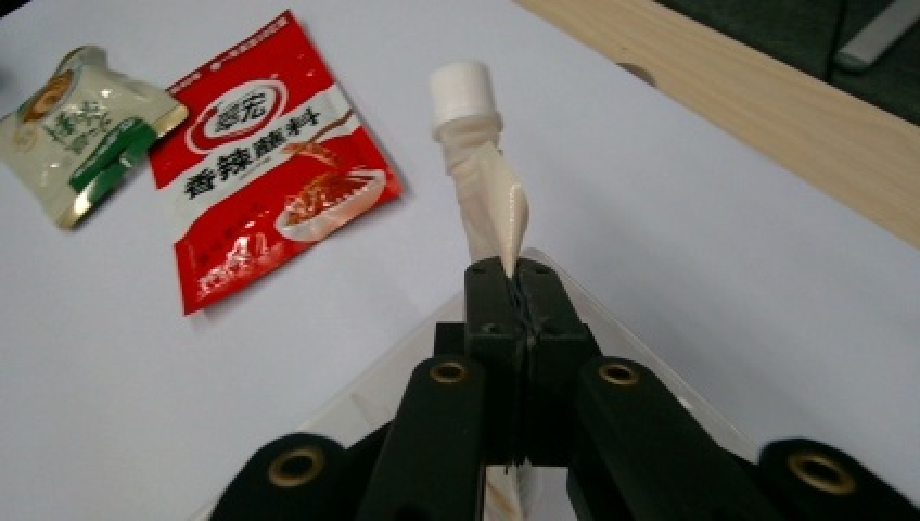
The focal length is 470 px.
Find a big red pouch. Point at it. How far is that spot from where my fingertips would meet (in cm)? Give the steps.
Where the fingertips would meet: pixel (496, 288), depth ≈ 11.2 cm
Big red pouch: pixel (272, 168), depth ≈ 32.3 cm
Forward = object depth − fingertip depth = 32.3 − 11.2 = 21.1 cm
Right of the fingertips ≈ -13.7 cm
Down from the fingertips ≈ -7.0 cm
Straight-line distance = √(forward² + right² + down²) = √(21.1² + (-13.7)² + (-7.0)²) = 26.1 cm
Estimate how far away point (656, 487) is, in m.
0.05
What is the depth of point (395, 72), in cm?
36.2
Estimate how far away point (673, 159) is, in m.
0.29
